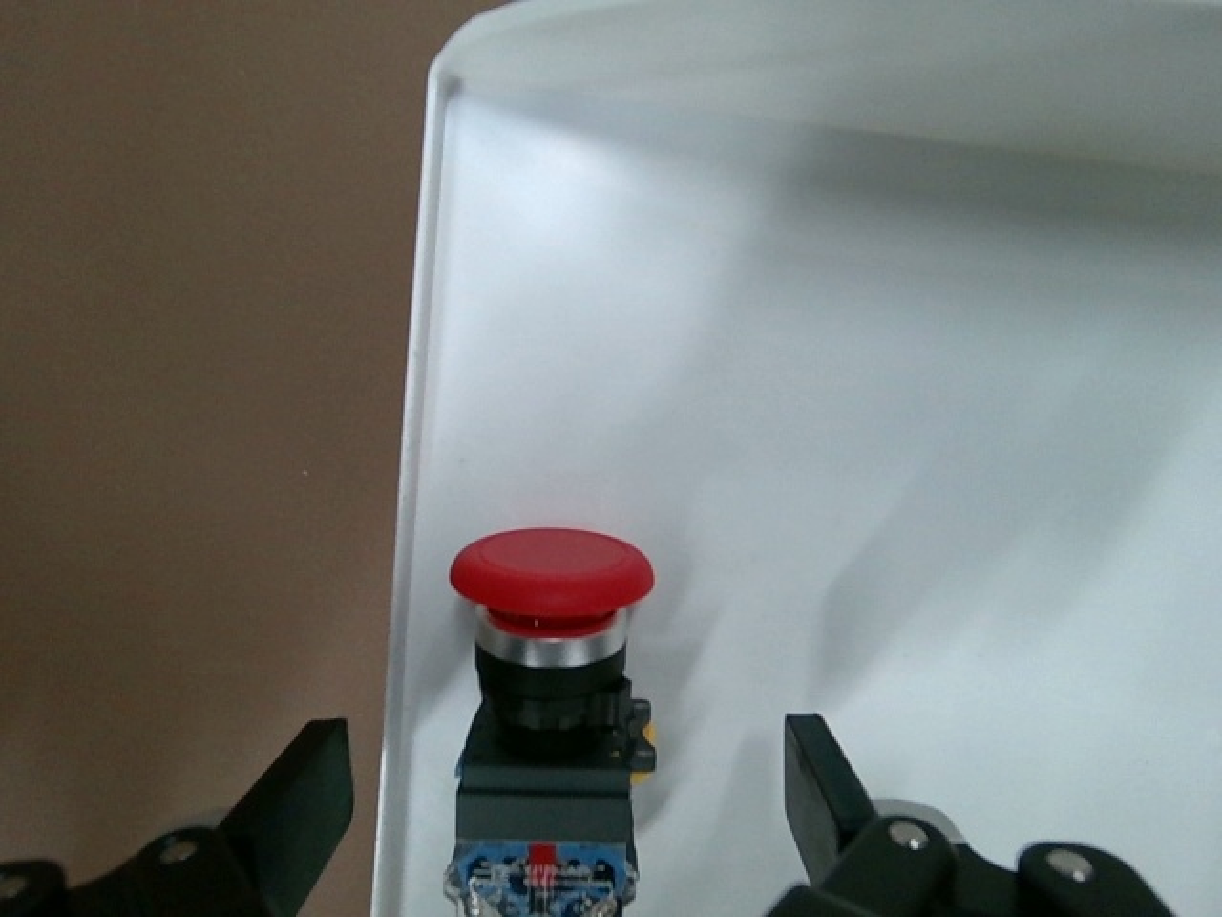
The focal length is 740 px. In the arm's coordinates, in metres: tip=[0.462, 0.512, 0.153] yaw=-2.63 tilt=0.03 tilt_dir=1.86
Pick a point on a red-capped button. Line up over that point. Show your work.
Red-capped button: at (548, 581)
Going straight down, the gripper lands at: (566, 730)
Error right in the picture ~ -0.002 m
Error up in the picture ~ 0.040 m
Picture right, in the arm's axes = (cos(yaw), sin(yaw)) = (cos(-2.63), sin(-2.63)) = (-0.872, -0.490)
Picture up, in the arm's axes = (-sin(yaw), cos(yaw)) = (0.490, -0.872)
Move = error right * picture right + error up * picture up = -0.002 * (-0.872, -0.490) + 0.040 * (0.490, -0.872) = (0.021, -0.034) m
Target = tip + move = (0.462, 0.512) + (0.021, -0.034) = (0.483, 0.478) m
Distance to move = sqrt(0.021**2 + (-0.034)**2) = 0.040 m
Lined up before the move (within 0.02 m)? 0.040 >= 0.02, so no
